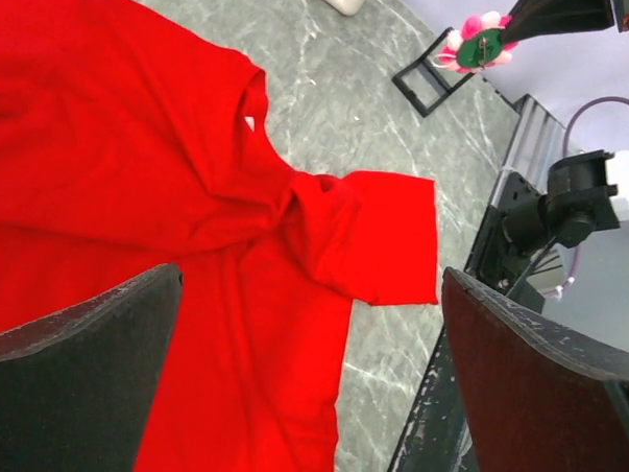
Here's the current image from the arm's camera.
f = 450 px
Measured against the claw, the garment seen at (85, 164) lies left.
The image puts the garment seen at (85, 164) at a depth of 14.5 in.
